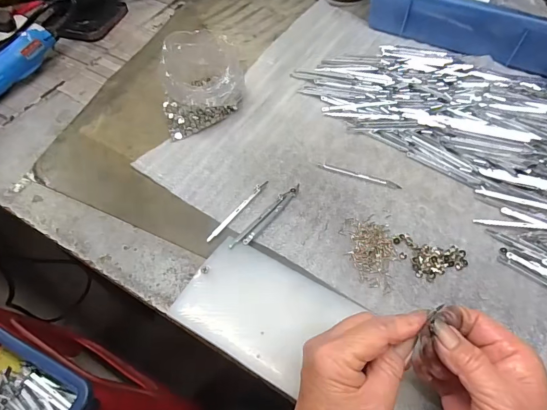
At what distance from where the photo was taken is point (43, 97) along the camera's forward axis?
48.4cm

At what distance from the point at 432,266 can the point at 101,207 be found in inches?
13.38

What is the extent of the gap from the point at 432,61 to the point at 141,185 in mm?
395

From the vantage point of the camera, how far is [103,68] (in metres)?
0.516

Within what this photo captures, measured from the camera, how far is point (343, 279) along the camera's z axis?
0.354 metres

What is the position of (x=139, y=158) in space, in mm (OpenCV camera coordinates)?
(-152, -53, 426)

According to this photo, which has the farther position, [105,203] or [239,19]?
[239,19]

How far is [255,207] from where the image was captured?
1.303 feet

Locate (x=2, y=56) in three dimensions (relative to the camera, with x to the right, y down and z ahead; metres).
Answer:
(-0.328, -0.180, 0.455)

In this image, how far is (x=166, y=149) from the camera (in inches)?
17.25

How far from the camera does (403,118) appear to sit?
1.470 ft

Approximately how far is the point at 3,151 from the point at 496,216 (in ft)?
1.787

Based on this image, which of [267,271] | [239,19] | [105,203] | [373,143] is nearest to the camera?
[267,271]

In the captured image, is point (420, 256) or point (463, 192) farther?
point (463, 192)

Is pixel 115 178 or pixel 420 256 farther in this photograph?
pixel 115 178

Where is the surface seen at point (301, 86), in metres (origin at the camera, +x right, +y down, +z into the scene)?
(0.037, -0.157, 0.498)

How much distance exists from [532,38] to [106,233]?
21.68 inches

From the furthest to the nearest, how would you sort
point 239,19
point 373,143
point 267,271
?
1. point 239,19
2. point 373,143
3. point 267,271

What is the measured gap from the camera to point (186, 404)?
79.9cm

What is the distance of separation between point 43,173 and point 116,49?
0.734 ft

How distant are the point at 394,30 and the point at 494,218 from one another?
306mm

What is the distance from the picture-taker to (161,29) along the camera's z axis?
1.848 ft

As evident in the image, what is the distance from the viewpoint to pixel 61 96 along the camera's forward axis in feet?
1.595
